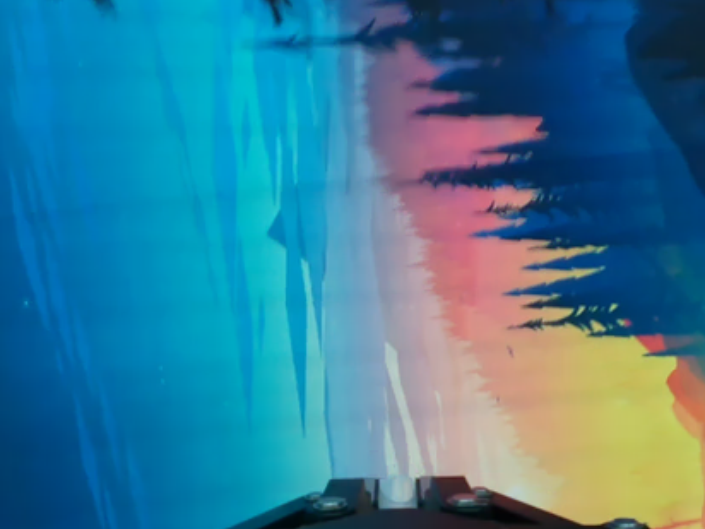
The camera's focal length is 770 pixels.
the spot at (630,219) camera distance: 56 cm
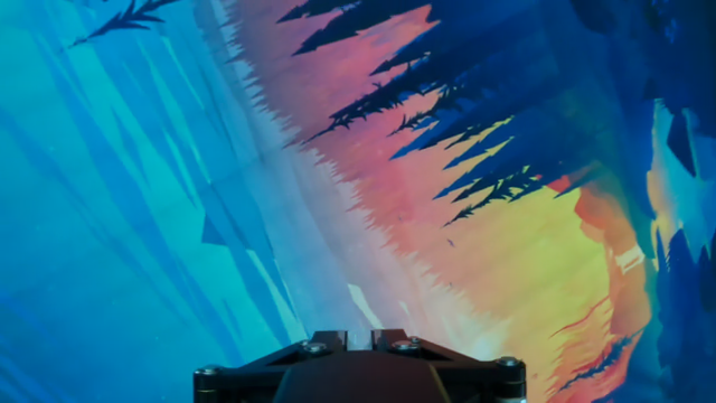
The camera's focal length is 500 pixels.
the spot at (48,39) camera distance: 27 cm
